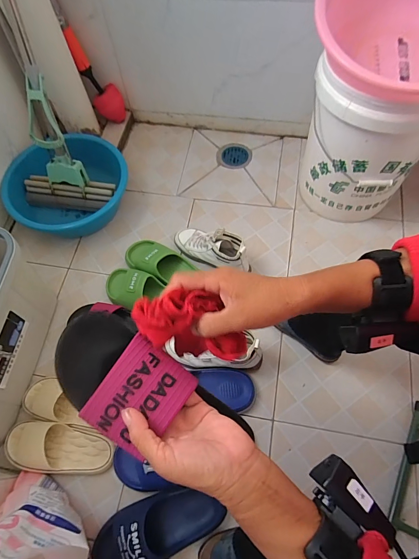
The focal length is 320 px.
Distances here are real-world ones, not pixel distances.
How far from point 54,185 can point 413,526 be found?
3.927 feet

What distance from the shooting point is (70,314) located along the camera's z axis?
0.844m

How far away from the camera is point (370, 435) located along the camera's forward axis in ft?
2.228

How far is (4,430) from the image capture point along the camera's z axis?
66.5 cm

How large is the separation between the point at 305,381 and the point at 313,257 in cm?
34.5

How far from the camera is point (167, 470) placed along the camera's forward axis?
0.753ft

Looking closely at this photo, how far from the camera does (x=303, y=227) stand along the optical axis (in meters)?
0.953

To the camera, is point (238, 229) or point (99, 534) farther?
point (238, 229)

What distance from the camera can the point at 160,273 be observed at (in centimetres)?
82.7

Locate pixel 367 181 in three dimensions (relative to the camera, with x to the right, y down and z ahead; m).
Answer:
(0.375, -0.219, 0.806)

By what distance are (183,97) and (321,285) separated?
1.034 meters

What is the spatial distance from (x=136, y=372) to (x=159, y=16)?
1.021m

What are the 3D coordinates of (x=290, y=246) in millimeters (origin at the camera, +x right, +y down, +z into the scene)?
(226, -77, 921)

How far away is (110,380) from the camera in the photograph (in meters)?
0.277

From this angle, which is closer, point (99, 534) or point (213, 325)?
point (213, 325)

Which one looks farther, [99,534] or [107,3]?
[107,3]

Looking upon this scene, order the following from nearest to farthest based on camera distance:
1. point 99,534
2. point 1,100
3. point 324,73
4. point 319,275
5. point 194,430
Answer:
1. point 194,430
2. point 319,275
3. point 99,534
4. point 324,73
5. point 1,100

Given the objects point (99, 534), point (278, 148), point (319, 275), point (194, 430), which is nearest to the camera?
point (194, 430)

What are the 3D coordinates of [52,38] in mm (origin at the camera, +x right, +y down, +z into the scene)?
(-413, -612, 915)

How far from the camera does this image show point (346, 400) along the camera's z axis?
716 mm

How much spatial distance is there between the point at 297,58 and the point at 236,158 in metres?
0.304

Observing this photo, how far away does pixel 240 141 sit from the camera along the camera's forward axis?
1.147 meters

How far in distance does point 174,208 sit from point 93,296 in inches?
14.03
